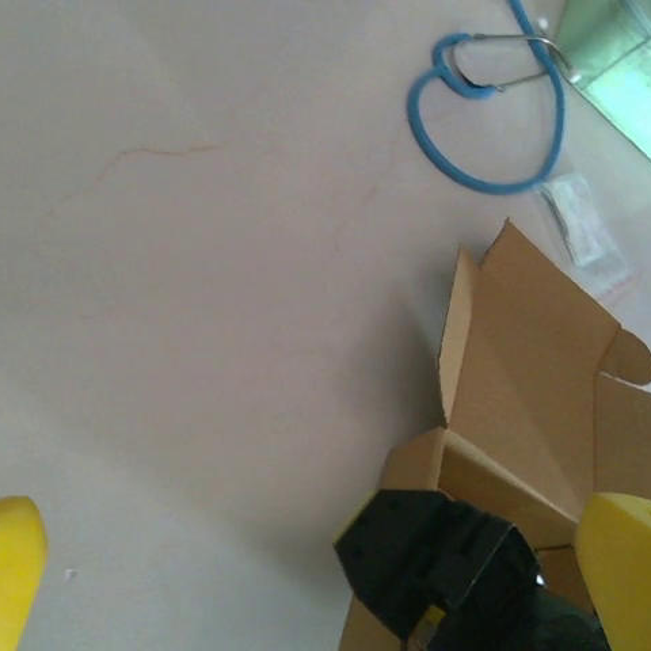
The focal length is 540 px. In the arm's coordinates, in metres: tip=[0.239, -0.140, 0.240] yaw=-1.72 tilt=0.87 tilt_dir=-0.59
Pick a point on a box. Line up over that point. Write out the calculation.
Box: pixel (532, 380)
Going straight down, the gripper lands at: (122, 510)
Gap right in the picture ≈ 0.283 m
Gap up in the picture ≈ 0.088 m
Picture right, in the arm's axes = (cos(yaw), sin(yaw)) = (cos(-1.72), sin(-1.72)) = (-0.149, -0.989)
Picture up, in the arm's axes = (-sin(yaw), cos(yaw)) = (0.989, -0.149)
Move = gap right · picture right + gap up · picture up = 0.283 · (-0.149, -0.989) + 0.088 · (0.989, -0.149) = (0.045, -0.293) m
Goal = tip + move = (0.239, -0.140) + (0.045, -0.293) = (0.284, -0.433) m
Distance to move = √(0.045² + (-0.293)²) = 0.296 m
Lined up already (within 0.02 m)? 0.296 ≥ 0.02, so no
